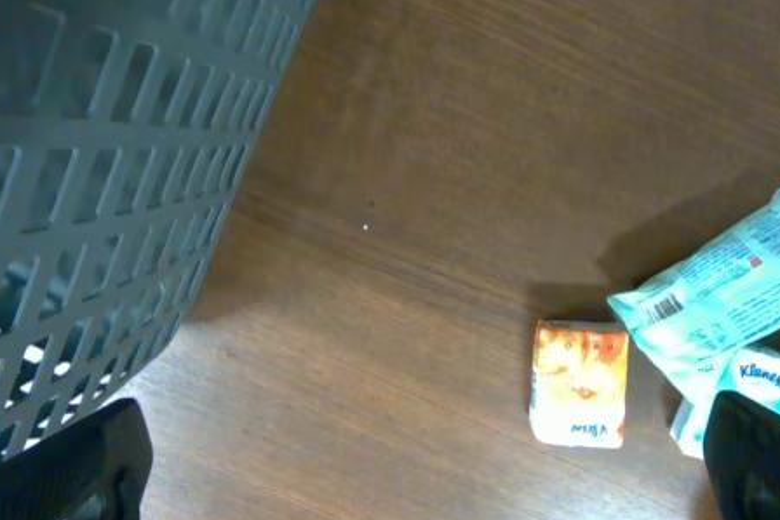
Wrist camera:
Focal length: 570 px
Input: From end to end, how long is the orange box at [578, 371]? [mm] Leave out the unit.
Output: 78
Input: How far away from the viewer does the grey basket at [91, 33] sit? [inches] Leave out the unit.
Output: 6.3
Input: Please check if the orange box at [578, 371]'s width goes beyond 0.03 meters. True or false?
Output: True.
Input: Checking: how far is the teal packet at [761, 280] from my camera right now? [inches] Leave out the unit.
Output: 12.5
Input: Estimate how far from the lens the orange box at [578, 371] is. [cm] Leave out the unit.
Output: 34.5
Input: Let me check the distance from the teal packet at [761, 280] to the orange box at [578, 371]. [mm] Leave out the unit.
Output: 116
